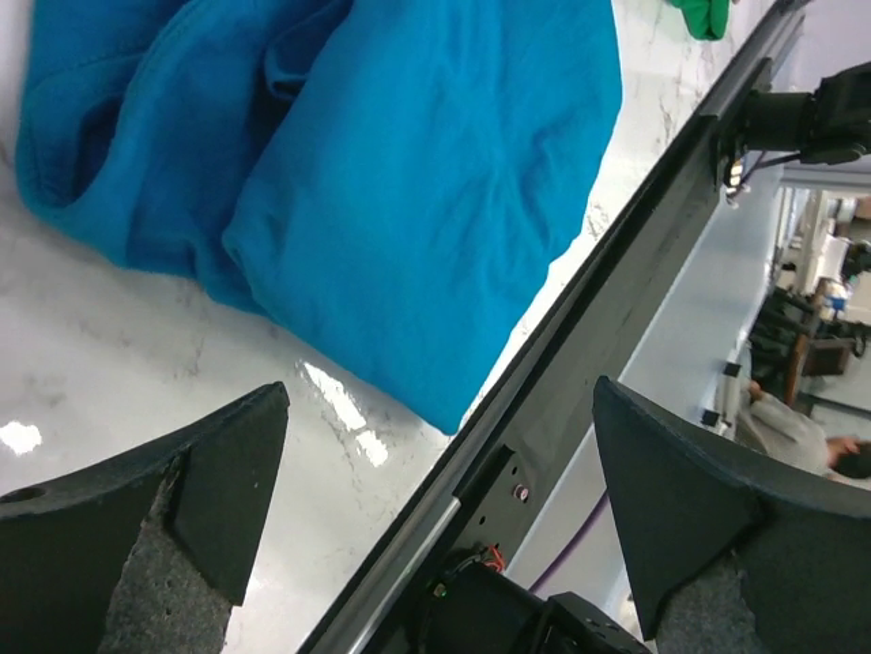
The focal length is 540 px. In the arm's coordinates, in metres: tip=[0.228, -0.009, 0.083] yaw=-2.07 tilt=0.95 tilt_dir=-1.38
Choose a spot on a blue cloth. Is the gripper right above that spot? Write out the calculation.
Blue cloth: at (368, 170)
Going straight down, the gripper lands at: (347, 358)
Gap right in the picture ≈ 0.008 m
Gap up in the picture ≈ 0.059 m
Picture right, in the arm's axes = (cos(yaw), sin(yaw)) = (cos(-2.07), sin(-2.07)) = (-0.479, -0.878)
Picture up, in the arm's axes = (-sin(yaw), cos(yaw)) = (0.878, -0.479)
Move = gap right × picture right + gap up × picture up = 0.008 × (-0.479, -0.878) + 0.059 × (0.878, -0.479) = (0.048, -0.035) m
New position = tip + move = (0.228, -0.009) + (0.048, -0.035) = (0.276, -0.044) m
Distance to move = √(0.048² + (-0.035)²) = 0.059 m
Lined up (within 0.02 m)? 0.059 ≥ 0.02, so no
